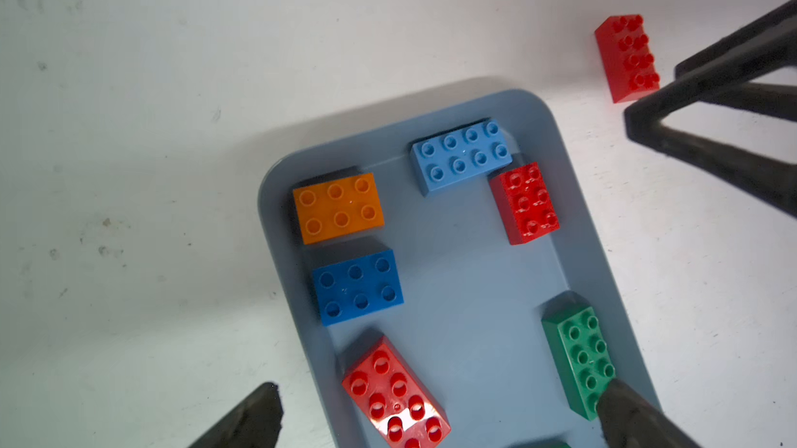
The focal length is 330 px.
The long red brick at (396, 401) has a depth from the camera of 19.0 cm.
From the image, the width of the short red brick at (525, 202) is estimated at 3.7 cm.
Measured from the camera, the long green brick at (581, 362) is 21.9 cm away.
The true length of the orange brick at (337, 207), not its pixel size, is 4.8 cm.
The blue-grey tray at (480, 275) and the light blue brick at (461, 157) are 8.0 cm apart.
